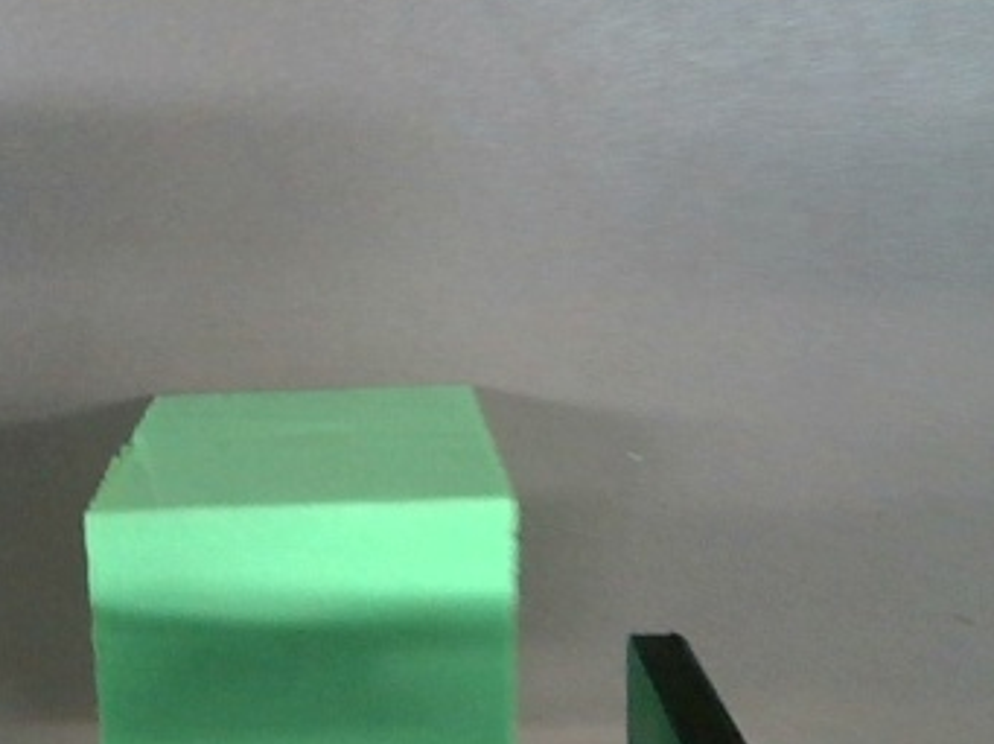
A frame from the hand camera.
Check the distance from my fingertips to the green block. Reply in plain English.
0.2 in in a straight line.

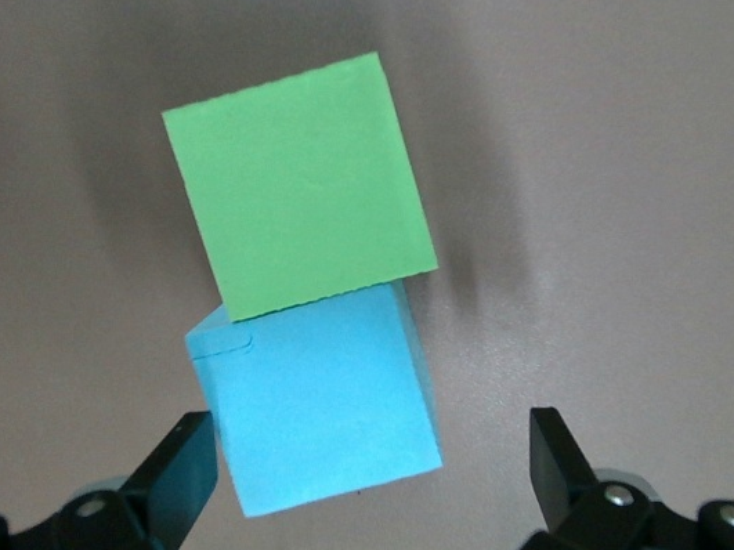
Check the distance from my fingertips to the light blue block near (321,406). Reply in plain English.
0.9 in in a straight line.

